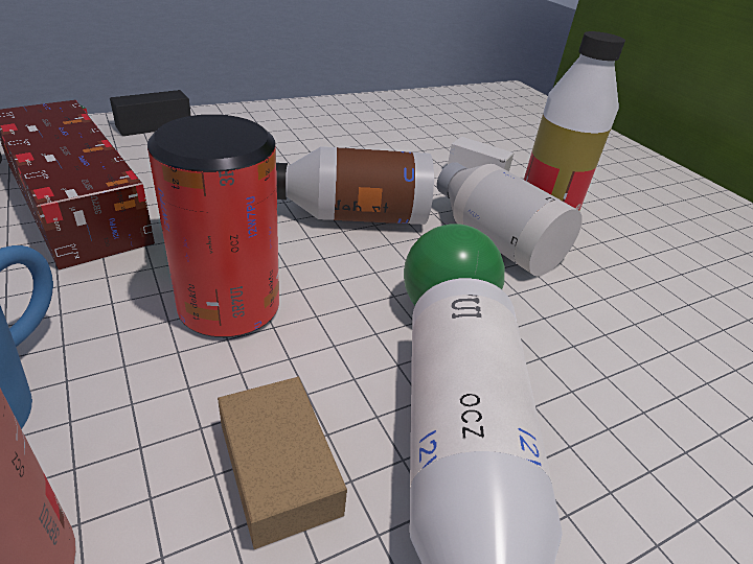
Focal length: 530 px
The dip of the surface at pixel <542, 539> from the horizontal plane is 45 degrees.
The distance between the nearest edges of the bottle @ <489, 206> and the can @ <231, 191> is 0.16 metres.
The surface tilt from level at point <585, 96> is 65 degrees.
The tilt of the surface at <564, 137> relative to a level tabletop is 90 degrees.
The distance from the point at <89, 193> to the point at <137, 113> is 0.22 metres.
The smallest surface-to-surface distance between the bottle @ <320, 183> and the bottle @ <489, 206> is 0.01 metres.
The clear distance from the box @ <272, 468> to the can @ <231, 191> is 0.06 metres.
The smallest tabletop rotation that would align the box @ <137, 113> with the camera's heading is 52 degrees.
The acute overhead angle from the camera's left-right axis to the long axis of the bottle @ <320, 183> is 3 degrees.
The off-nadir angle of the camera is 52 degrees.
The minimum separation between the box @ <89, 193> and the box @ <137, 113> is 0.05 metres.
